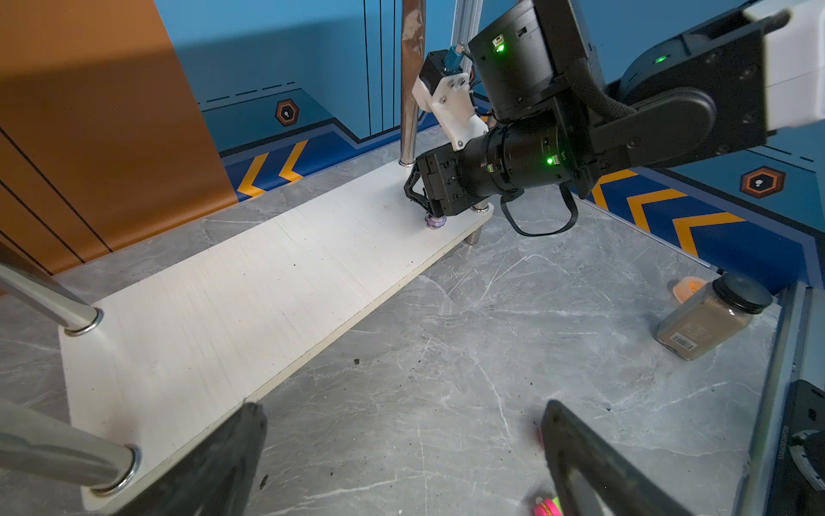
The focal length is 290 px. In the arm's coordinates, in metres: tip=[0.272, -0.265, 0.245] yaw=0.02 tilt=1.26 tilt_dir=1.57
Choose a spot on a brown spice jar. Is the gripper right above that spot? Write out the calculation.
Brown spice jar: at (710, 322)
Going straight down, the gripper lands at: (385, 515)
Gap right in the picture ≈ 0.358 m
Gap up in the picture ≈ 0.144 m
Picture right, in the arm's axes = (cos(yaw), sin(yaw)) = (cos(0.02), sin(0.02)) = (1.000, 0.020)
Picture up, in the arm's axes = (-sin(yaw), cos(yaw)) = (-0.020, 1.000)
Move = gap right × picture right + gap up × picture up = 0.358 × (1.000, 0.020) + 0.144 × (-0.020, 1.000) = (0.355, 0.151) m
Goal = tip + move = (0.272, -0.265) + (0.355, 0.151) = (0.627, -0.114) m
Length of the move = √(0.355² + 0.151²) = 0.386 m
Lined up (within 0.02 m)? 0.386 ≥ 0.02, so no
